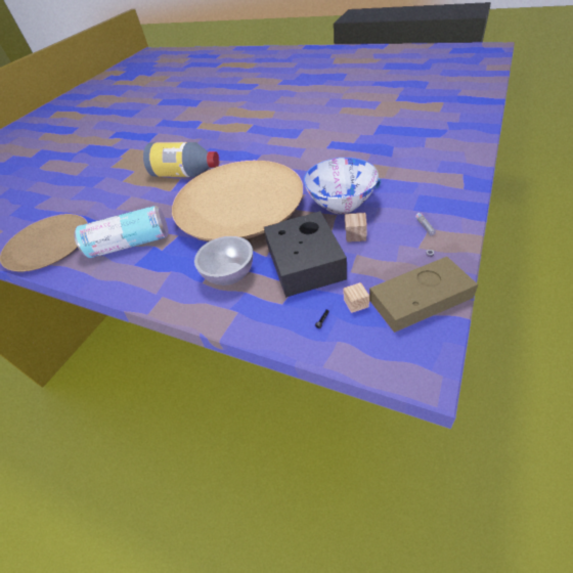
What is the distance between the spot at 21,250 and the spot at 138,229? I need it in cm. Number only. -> 24.1
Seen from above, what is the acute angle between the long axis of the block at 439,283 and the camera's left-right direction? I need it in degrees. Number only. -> 22
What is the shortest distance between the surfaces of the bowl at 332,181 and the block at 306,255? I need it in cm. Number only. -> 1.9
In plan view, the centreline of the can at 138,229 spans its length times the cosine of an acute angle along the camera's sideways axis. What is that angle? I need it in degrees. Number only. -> 15
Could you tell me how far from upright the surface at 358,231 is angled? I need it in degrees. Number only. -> 1
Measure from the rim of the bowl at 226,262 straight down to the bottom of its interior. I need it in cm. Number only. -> 3.4
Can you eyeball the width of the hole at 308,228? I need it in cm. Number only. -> 2.9
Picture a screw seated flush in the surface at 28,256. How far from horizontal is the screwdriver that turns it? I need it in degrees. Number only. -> 90
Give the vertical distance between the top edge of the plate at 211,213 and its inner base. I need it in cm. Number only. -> 2.5
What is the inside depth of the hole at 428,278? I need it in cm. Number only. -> 0.3
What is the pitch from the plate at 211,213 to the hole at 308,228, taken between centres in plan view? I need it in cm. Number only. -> 17.1
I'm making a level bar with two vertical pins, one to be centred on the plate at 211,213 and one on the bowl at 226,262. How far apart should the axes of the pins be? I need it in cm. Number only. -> 16.0
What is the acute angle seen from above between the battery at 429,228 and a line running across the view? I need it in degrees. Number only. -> 77
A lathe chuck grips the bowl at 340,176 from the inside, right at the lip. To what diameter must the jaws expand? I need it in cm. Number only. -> 11.2
